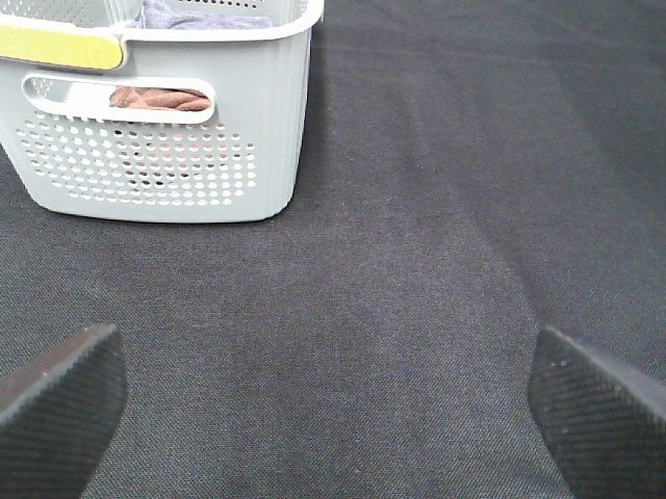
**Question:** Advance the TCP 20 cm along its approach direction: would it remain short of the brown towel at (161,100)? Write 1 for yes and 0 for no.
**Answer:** 1

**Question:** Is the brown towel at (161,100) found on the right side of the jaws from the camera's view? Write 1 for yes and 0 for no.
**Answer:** 0

